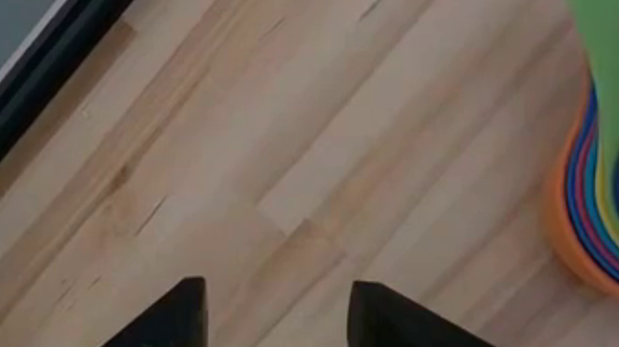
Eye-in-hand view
Query: Tell me whether the dark metal frame rail located at [26, 90] is left or right of the end effector.
Result: I'm going with left.
Query: How far should I advance the hand so its fingertips are level with the dark metal frame rail located at [26, 90]?
Result: 9.0 inches in the pointing direction.
